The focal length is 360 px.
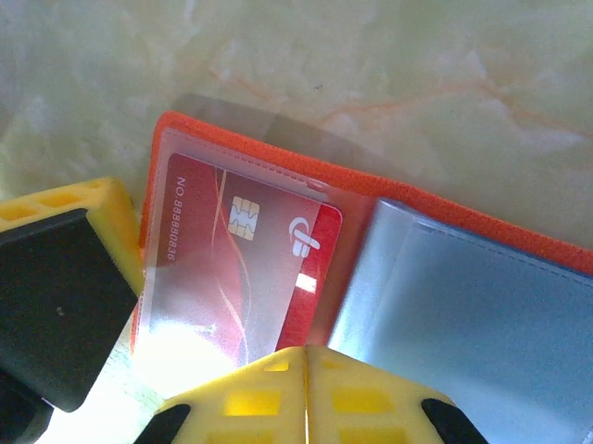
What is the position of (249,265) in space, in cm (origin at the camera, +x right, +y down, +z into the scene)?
(-1.5, 1.3, 10.9)

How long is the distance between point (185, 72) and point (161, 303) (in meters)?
0.078

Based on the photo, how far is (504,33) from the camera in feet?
0.254

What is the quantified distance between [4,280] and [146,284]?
51mm

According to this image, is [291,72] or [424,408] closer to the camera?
[424,408]

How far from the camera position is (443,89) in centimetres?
8.4

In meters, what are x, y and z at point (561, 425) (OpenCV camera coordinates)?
(0.064, 0.050, 0.087)

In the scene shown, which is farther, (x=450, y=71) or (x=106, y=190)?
(x=106, y=190)

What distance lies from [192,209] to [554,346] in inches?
4.03

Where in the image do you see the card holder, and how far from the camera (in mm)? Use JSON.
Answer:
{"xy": [250, 153], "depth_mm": 102}

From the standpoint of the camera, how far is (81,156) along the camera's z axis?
0.456 feet

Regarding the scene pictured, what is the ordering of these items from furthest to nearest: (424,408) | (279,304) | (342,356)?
1. (279,304)
2. (342,356)
3. (424,408)

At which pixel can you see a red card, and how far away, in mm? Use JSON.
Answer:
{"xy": [232, 250], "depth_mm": 110}

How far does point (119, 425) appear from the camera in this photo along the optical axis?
17.0 cm

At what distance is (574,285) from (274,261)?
0.240 feet

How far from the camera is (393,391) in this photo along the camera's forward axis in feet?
0.221

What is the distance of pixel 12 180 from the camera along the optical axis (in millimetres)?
160

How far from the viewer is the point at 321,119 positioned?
98 mm

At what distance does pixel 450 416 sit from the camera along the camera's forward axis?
58mm
